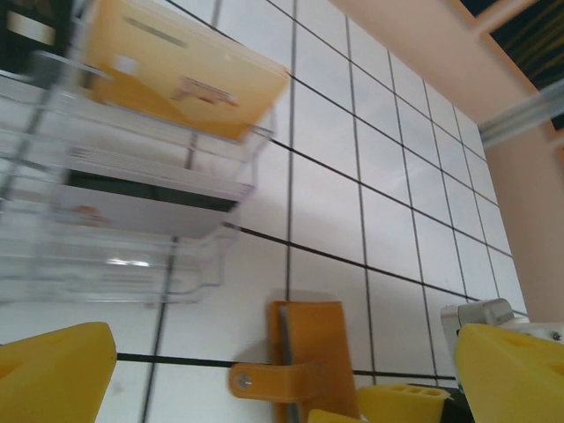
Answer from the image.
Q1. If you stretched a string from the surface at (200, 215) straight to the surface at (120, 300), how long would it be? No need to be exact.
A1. The distance from the surface at (200, 215) to the surface at (120, 300) is 7 cm.

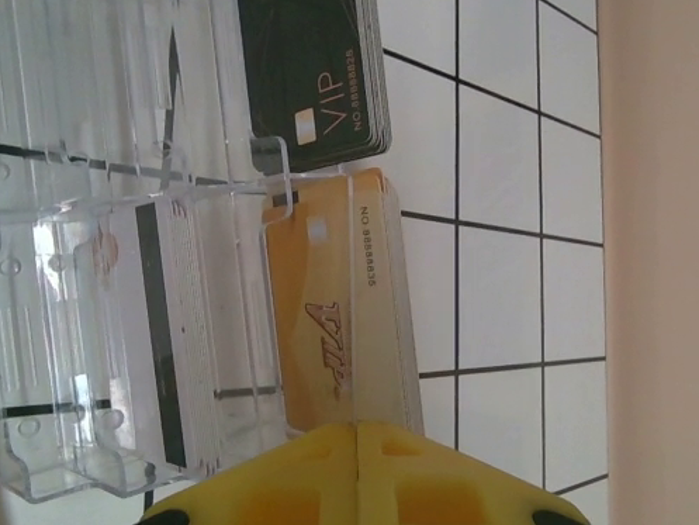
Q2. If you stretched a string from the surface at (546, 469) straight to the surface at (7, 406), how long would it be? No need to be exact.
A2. The distance from the surface at (546, 469) to the surface at (7, 406) is 37 cm.

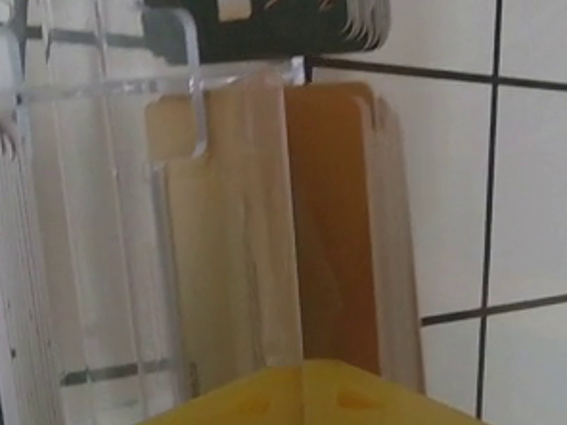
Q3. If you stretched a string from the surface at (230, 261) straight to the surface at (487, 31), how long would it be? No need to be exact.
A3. The distance from the surface at (230, 261) to the surface at (487, 31) is 21 cm.

